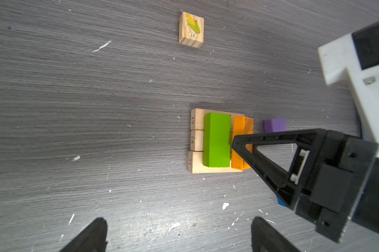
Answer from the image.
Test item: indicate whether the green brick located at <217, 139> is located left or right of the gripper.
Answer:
right
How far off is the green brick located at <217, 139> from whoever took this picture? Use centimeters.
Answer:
19
